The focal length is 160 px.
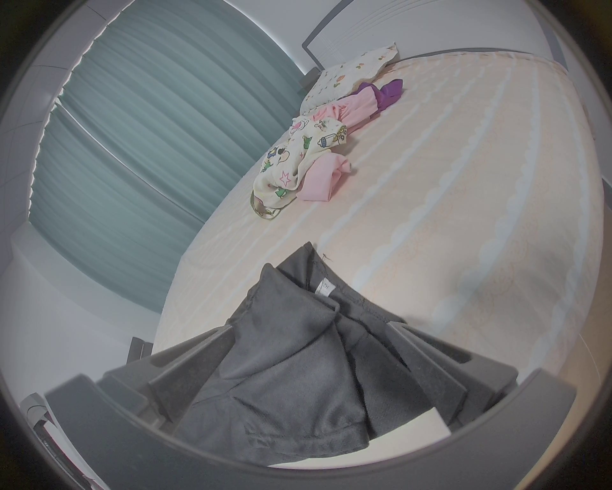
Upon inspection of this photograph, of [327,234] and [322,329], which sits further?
[327,234]

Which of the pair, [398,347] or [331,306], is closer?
[398,347]

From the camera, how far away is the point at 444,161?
5.87 inches

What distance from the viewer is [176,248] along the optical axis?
152.6cm

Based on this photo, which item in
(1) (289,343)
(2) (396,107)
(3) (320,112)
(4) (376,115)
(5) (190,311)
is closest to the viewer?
(1) (289,343)

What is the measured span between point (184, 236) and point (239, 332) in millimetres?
1777

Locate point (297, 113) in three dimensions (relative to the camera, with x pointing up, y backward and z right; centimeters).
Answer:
(126.8, -133.7, -7.9)

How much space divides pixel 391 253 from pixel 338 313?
0.244 feet

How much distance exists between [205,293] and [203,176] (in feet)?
4.406

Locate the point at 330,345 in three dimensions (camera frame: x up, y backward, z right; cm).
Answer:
(-8.3, -12.3, 2.1)

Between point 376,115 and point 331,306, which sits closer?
point 331,306

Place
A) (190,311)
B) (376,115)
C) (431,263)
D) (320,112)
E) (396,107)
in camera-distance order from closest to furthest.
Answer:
(431,263), (396,107), (376,115), (320,112), (190,311)

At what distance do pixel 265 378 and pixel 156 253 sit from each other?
2095 mm

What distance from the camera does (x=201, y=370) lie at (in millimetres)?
56

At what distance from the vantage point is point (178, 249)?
1546mm

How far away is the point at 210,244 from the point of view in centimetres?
68.0

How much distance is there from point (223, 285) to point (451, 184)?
43.8 cm

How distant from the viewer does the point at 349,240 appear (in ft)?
0.625

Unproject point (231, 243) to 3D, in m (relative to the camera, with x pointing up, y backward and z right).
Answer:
(0.005, -0.467, -0.221)

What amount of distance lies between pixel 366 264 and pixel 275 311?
110 mm

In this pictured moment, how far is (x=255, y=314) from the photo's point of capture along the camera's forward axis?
197 mm

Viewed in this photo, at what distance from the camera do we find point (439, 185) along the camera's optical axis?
0.465 feet

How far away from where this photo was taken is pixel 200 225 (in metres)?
1.516
